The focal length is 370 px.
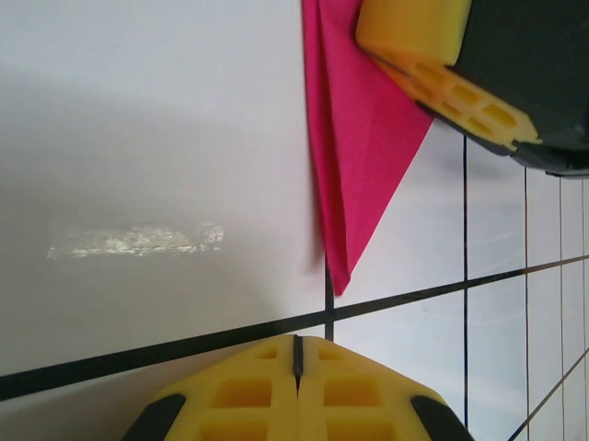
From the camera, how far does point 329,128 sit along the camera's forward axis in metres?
0.110

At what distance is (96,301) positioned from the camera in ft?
0.221

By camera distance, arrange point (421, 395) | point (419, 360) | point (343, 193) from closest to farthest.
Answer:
1. point (421, 395)
2. point (343, 193)
3. point (419, 360)

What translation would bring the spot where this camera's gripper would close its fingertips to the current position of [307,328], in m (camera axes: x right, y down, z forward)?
(0.003, -0.004, 0.011)

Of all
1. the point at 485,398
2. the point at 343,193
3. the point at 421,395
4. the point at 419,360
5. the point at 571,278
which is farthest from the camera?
the point at 571,278

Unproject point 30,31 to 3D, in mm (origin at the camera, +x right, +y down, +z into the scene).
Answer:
(-44, -32, 61)

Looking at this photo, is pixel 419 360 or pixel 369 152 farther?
pixel 419 360

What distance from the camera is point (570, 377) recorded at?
1.082 ft

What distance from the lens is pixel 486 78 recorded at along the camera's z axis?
0.089 meters

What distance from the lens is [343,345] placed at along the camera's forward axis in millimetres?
115

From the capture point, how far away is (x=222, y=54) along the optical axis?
0.086 meters

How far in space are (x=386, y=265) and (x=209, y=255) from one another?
72mm

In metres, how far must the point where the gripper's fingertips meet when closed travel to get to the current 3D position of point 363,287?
0.038

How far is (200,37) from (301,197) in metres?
0.047

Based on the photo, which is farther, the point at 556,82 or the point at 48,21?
the point at 556,82

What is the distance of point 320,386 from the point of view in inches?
2.64

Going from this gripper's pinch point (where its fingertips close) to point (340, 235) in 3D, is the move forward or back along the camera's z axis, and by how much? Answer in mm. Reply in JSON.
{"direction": "forward", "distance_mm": 18}

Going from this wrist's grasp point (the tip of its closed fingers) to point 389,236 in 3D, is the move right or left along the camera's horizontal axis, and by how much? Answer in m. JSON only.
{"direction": "right", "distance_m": 0.034}

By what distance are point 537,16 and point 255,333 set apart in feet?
0.334

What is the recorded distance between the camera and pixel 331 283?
11.1 centimetres

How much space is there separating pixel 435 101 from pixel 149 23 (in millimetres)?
94

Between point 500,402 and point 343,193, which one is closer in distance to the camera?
point 343,193

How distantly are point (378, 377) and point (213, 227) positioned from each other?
47 millimetres

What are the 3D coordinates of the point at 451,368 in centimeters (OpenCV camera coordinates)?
(7.3, 6.7, 16.6)

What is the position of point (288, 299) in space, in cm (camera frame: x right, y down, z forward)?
(-0.1, 2.1, 9.9)

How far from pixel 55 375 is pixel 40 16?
6.2 cm

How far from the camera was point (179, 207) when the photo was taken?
3.09 inches
